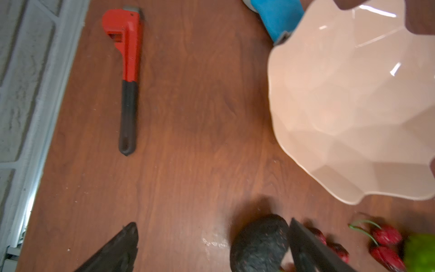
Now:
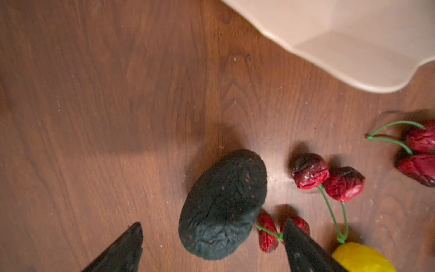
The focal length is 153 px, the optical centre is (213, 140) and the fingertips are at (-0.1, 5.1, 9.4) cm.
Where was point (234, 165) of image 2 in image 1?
[273, 222]
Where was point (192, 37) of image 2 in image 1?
[255, 146]
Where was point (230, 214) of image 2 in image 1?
[270, 252]
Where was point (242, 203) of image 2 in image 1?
[276, 247]
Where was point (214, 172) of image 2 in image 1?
[259, 224]
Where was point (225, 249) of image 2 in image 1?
out of view
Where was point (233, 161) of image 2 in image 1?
[272, 219]
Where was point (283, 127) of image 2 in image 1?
[298, 206]
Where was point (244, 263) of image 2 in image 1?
out of view
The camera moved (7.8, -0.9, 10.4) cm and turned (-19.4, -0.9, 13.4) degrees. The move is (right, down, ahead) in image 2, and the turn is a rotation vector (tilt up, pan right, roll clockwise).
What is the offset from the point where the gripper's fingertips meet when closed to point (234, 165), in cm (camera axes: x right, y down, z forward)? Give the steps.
In image 1: (273, 222)
Lens distortion: small
Without the rotation = (273, 222) rotated by (19.4, 0.9, -13.4) degrees = (280, 150)
Shift in x = 280 − 234 = 46 px
Pixels from centre = 280 − 213 = 67 px
Depth = (focal length × move right − pixels from centre × move ahead) / shift = (153 × 7.8 − 67 × 10.4) / 46 = (1193.4 − 696.8) / 46 = 496.6 / 46 = 10.8 cm
Right of the camera ≈ 1.5 cm
Down from the camera ≈ 1.6 cm
Offset = (right, down, depth) − fingertips = (1.5, 1.6, 10.8) − (-0.1, 5.1, 9.4) = (1.6, -3.5, 1.4) cm
Between the fingers? no
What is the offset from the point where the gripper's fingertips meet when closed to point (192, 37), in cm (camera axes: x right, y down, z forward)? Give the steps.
In image 1: (255, 146)
Lens distortion: small
Without the rotation = (255, 146) rotated by (19.4, 0.9, -13.4) degrees = (254, 82)
Shift in x = 254 − 192 = 62 px
Pixels from centre = 254 − 213 = 41 px
Depth = (focal length × move right − pixels from centre × move ahead) / shift = (153 × 7.8 − 41 × 10.4) / 62 = (1193.4 − 426.4) / 62 = 767 / 62 = 12.4 cm
Right of the camera ≈ -1.7 cm
Down from the camera ≈ -7.9 cm
Offset = (right, down, depth) − fingertips = (-1.7, -7.9, 12.4) − (-0.1, 5.1, 9.4) = (-1.6, -13.0, 3.0) cm
Between the fingers? no
